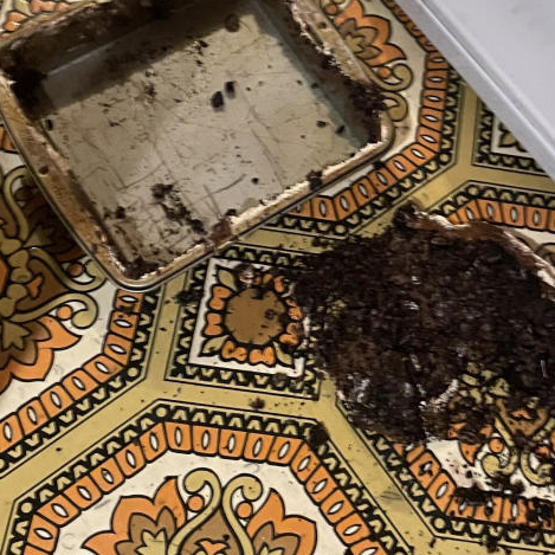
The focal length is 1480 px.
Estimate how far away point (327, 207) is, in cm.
112.2
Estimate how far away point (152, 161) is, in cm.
112.7
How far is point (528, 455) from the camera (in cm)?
106.0
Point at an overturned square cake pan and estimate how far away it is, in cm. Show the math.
Position in the image: (185, 108)
Opposite edges: (15, 142), (363, 72)
Span in the image = sqrt((363 - 15)^2 + (142 - 72)^2) = 355 px
Physical span ≈ 27.6 cm
Distance = focal length * physical span / span in the image = 1480 * 27.6 / 355 = 115.1 cm
